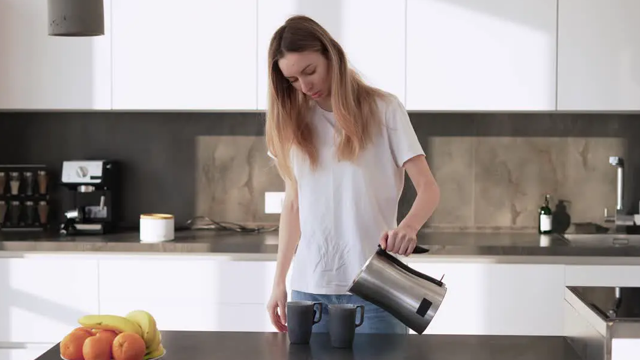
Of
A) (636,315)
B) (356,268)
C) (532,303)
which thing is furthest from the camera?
(532,303)

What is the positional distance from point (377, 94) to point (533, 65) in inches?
55.3

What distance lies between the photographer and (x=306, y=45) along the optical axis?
2112 millimetres

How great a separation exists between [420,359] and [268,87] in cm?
84

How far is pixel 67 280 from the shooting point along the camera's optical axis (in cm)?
332

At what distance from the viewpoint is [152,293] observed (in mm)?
3303

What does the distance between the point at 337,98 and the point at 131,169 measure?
6.51 ft

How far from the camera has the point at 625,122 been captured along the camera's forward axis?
377cm

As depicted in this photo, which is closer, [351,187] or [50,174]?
[351,187]

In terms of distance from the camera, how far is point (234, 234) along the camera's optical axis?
363cm

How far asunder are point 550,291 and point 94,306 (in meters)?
1.73

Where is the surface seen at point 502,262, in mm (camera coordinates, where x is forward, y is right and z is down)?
(3241, 682, 310)

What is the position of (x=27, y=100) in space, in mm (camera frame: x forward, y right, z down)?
(3514, -1196, -327)

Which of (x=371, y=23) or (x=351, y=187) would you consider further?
(x=371, y=23)

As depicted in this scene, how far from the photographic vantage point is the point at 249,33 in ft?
11.3

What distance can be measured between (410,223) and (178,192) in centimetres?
211

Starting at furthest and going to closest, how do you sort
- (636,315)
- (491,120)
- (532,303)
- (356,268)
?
(491,120)
(532,303)
(356,268)
(636,315)

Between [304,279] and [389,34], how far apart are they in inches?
59.7

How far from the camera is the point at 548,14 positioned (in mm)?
3401

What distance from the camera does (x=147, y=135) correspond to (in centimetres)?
388

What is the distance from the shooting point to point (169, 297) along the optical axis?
10.8 ft

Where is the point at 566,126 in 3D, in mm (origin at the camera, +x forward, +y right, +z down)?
(3786, 1071, -232)

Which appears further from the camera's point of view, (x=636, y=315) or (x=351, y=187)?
(x=351, y=187)
